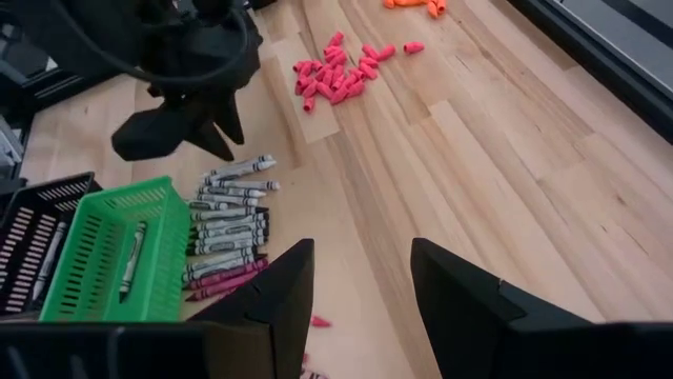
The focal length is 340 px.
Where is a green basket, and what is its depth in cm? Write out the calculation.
Position in the image: (82, 298)
Edges: (63, 248), (185, 248)
Size in the image = 185 - 63 = 122 px
Real size: about 11.7 cm
Depth = focal length * real size / size in the image = 340 * 11.7 / 122 = 32.6 cm
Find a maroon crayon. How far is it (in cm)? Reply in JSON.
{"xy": [216, 278], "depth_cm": 33.3}
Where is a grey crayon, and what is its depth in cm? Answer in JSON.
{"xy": [250, 201], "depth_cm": 36.5}
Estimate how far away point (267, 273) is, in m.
0.08
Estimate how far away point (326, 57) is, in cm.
44.2
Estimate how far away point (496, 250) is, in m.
0.28
